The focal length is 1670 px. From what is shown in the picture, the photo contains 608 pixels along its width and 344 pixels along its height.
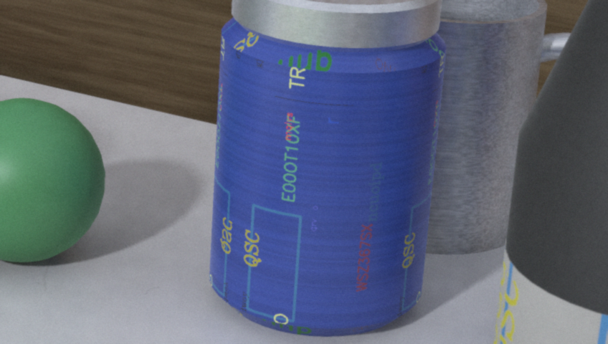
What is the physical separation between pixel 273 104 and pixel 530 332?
0.209 meters

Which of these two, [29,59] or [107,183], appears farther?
[29,59]

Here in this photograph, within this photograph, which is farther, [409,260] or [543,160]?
[409,260]

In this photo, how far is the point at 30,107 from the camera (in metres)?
0.566

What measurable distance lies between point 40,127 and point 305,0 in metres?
0.110

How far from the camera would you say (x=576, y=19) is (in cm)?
98.9

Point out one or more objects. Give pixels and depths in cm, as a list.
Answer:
- jar (325, 161): 51.7 cm

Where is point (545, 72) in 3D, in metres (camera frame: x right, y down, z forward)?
(0.145, -0.060, 1.007)

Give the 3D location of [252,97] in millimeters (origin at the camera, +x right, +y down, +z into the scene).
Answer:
(-16, -23, 520)

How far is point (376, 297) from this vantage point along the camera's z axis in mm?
540

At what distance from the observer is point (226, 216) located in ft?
1.782

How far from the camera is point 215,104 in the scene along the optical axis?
3.665ft

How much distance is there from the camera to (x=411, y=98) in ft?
1.706

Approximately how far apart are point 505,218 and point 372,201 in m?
0.110

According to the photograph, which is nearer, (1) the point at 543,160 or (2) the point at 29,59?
(1) the point at 543,160

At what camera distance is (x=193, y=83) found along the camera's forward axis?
3.673 ft

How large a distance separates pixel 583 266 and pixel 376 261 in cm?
23.0

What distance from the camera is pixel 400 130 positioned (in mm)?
521
